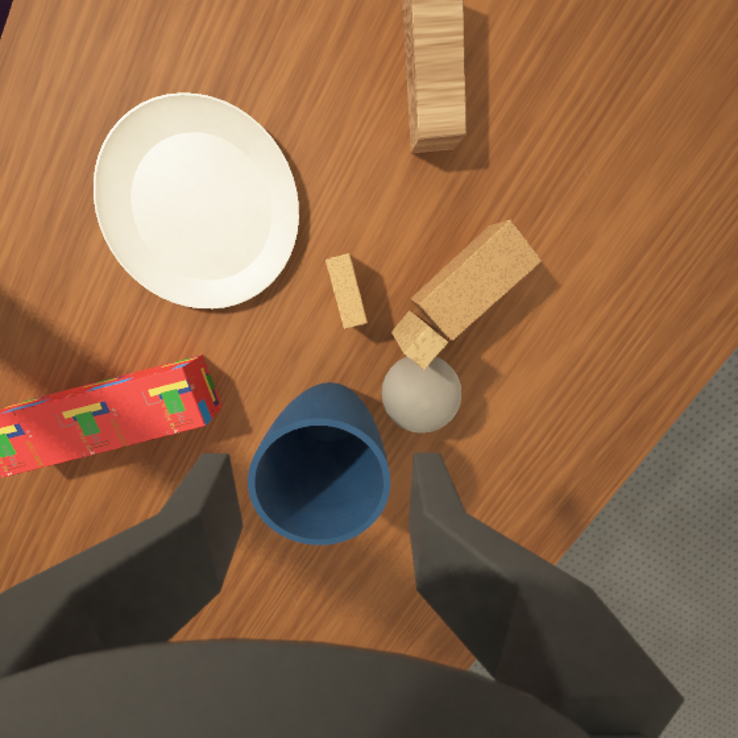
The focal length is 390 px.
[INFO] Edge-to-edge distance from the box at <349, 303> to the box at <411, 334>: 26 mm
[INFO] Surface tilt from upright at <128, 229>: 72°
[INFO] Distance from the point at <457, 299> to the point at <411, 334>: 49 mm
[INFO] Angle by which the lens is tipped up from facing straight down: 15°
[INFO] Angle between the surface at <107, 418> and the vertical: 90°
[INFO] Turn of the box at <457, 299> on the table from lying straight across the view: 43°
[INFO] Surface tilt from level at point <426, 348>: 0°
